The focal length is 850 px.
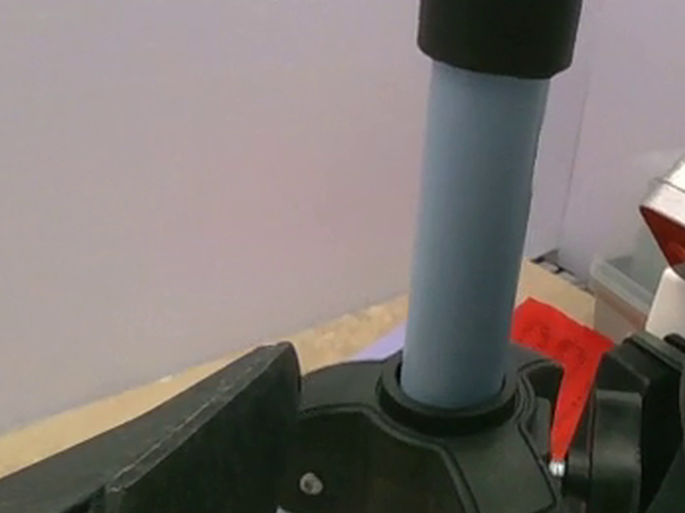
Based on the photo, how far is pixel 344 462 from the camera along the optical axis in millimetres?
161

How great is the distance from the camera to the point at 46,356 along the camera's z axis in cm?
65.1

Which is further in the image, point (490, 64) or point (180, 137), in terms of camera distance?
point (180, 137)

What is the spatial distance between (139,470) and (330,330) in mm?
682

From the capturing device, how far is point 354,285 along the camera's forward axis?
2.612ft

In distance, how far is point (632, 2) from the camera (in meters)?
0.806

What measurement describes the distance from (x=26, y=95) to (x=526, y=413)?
0.487 metres

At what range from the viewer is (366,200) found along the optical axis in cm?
76.4

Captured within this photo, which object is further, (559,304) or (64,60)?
(559,304)

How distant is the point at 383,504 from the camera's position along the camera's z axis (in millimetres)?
159

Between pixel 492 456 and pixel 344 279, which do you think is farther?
pixel 344 279

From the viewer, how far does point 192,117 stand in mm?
640

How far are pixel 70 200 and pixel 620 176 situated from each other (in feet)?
1.764

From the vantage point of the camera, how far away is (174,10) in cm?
60.1

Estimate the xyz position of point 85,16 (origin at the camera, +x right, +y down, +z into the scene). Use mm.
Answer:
(-155, -150, 571)

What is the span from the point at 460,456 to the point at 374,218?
0.633 metres

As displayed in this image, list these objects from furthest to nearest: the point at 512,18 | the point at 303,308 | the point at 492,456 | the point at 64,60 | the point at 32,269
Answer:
the point at 303,308
the point at 32,269
the point at 64,60
the point at 492,456
the point at 512,18

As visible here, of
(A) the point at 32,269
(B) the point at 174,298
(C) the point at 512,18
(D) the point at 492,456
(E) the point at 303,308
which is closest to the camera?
(C) the point at 512,18

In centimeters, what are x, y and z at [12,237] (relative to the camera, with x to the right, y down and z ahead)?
(-20.5, -1.3, 60.3)

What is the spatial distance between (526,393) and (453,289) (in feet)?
0.101

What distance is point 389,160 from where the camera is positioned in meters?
0.762

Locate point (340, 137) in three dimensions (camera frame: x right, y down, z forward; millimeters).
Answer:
(1, -99, 722)

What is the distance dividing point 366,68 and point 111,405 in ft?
1.062
